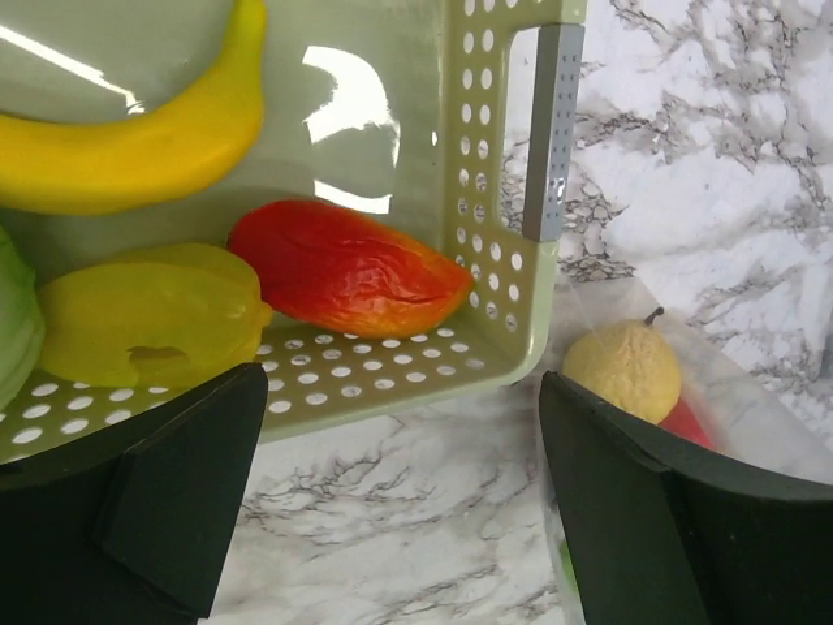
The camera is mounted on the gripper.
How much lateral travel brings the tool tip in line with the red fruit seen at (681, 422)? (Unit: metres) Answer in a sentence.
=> With respect to the gripper tips, the lateral displacement of the red fruit seen at (681, 422) is 0.17 metres right.
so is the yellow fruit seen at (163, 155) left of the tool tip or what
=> Yes.
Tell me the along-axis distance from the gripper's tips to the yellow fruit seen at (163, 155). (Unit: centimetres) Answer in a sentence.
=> Ignoring sideways offset, the yellow fruit seen at (163, 155) is ahead of the fingertips along the gripper's axis by 8 centimetres.
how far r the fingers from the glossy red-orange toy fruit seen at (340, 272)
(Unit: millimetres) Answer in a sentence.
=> The Euclidean distance from the gripper fingertips to the glossy red-orange toy fruit seen at (340, 272) is 78 millimetres.
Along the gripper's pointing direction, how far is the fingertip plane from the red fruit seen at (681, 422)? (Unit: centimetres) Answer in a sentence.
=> Along the tool axis, the red fruit seen at (681, 422) sits beyond the tool tip by 7 centimetres.
